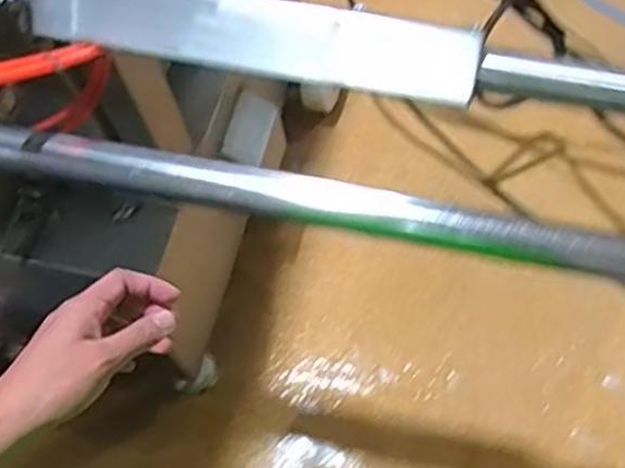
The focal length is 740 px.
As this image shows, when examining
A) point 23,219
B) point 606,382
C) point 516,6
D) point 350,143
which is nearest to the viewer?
point 23,219

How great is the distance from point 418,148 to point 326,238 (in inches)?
12.67

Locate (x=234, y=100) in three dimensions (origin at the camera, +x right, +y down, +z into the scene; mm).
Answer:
(-136, -236, 1335)

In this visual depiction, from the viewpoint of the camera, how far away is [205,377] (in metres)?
1.513

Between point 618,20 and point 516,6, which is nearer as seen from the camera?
point 516,6

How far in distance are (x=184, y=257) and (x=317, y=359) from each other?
1.503ft

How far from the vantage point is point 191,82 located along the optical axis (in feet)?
4.066

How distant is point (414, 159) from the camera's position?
172.5 centimetres

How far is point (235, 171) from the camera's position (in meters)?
0.622

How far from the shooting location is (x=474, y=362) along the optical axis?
1.494 meters

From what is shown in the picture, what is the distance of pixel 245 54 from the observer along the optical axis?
2.078ft

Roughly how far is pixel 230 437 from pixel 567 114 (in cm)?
106.2

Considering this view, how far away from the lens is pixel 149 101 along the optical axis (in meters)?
1.089

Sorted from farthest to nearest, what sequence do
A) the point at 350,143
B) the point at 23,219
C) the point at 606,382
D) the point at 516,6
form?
the point at 350,143 > the point at 606,382 > the point at 516,6 > the point at 23,219

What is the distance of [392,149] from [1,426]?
1377mm

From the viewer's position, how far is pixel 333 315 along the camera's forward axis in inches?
62.08

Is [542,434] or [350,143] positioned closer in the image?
[542,434]

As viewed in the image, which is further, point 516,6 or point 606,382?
point 606,382

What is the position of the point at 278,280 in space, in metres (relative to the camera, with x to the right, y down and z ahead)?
(-0.071, 0.101, 1.602)

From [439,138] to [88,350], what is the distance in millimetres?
1350

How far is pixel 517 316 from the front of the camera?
1515mm

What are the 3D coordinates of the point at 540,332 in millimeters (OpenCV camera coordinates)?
(469, 204, 1492)

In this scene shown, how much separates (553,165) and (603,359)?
1.496 feet
